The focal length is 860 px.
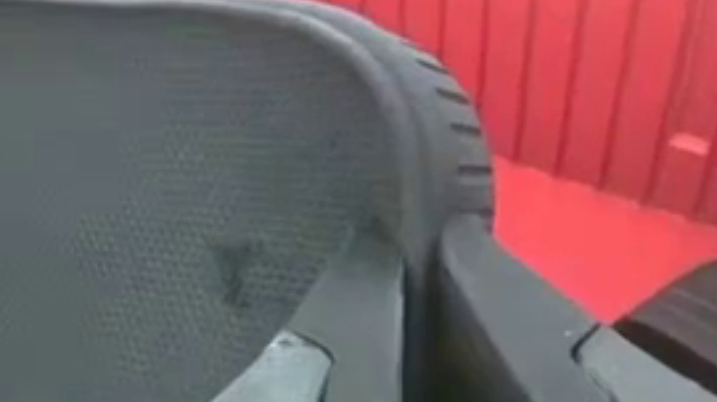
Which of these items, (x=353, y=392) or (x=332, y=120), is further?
(x=332, y=120)

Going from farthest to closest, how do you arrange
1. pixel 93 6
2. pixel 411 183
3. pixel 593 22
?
1. pixel 593 22
2. pixel 93 6
3. pixel 411 183

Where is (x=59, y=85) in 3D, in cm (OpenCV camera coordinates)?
(-5.3, -2.1, 15.0)

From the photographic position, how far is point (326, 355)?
0.232ft

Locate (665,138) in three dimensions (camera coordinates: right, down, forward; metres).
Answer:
(0.199, -0.041, 0.561)

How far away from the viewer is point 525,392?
6.8 centimetres

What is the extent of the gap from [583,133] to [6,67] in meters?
0.49

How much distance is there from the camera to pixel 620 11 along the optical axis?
52.3 centimetres

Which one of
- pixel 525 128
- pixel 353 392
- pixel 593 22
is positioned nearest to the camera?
pixel 353 392

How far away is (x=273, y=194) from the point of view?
0.431 feet

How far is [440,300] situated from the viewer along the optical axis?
9.2 centimetres

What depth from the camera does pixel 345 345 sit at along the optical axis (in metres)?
0.07

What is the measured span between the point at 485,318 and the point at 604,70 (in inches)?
19.88

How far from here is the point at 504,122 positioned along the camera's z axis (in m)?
0.61

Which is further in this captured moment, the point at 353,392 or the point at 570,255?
the point at 570,255

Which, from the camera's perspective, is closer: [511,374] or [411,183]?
[511,374]

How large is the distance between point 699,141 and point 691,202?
0.154 ft

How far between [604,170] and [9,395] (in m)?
0.50

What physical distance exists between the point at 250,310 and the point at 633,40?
45.5 cm

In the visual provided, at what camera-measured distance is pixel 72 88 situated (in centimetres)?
14.9

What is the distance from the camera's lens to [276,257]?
0.13 metres

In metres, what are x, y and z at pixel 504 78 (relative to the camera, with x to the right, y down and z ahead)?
(0.101, -0.086, 0.594)

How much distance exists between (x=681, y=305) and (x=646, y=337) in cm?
2.5
